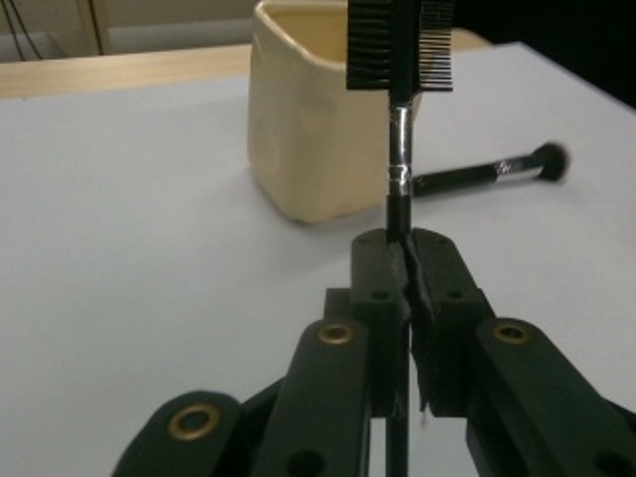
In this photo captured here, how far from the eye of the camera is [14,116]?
1.004 ft

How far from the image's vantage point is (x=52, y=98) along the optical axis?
32.6 cm

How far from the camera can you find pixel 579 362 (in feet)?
0.769

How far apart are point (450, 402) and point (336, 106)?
16.4cm

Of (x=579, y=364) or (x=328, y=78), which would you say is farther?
(x=579, y=364)

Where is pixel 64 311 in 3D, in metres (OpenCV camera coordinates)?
(-0.119, 0.034, 0.214)

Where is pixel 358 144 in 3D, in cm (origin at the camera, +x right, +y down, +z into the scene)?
(2.3, -5.2, 23.5)

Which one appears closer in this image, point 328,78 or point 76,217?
point 328,78

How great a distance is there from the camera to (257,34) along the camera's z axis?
230 millimetres

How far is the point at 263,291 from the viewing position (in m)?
0.238

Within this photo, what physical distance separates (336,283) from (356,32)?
17.3 centimetres

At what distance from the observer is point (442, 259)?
0.085 meters

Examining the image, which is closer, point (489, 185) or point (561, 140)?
point (489, 185)

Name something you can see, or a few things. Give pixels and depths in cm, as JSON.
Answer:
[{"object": "small comb-brush", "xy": [398, 44], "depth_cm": 9.0}, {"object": "cream cup", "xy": [309, 130], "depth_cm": 22.0}, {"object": "black makeup brush", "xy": [487, 173], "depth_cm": 32.6}]

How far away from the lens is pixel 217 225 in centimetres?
26.6

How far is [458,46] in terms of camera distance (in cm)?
59.8

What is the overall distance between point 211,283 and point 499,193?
0.765 feet

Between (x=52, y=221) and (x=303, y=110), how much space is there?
15.3 centimetres
